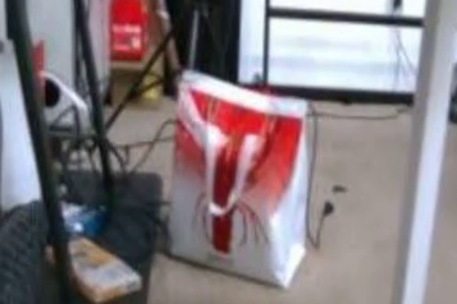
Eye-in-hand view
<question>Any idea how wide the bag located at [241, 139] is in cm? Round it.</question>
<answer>about 30 centimeters</answer>
